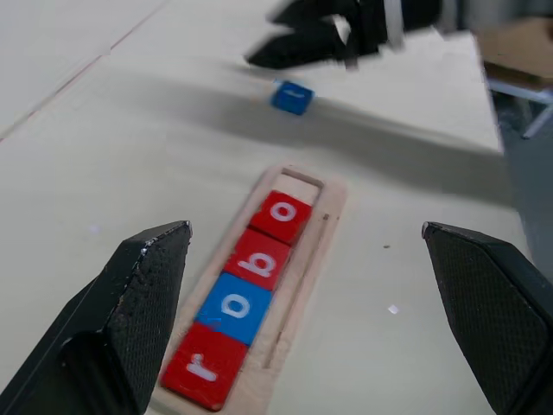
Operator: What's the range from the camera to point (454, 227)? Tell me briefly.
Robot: 9.6 centimetres or so.
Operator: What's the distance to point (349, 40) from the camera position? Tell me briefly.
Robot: It's about 24.6 centimetres away.
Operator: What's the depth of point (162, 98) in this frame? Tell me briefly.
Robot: Estimated at 28.6 centimetres.
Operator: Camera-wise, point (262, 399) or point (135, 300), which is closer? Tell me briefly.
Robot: Point (135, 300).
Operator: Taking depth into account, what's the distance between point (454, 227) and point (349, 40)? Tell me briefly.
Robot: Roughly 19.7 centimetres.
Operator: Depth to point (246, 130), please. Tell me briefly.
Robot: About 27.6 centimetres from the camera.
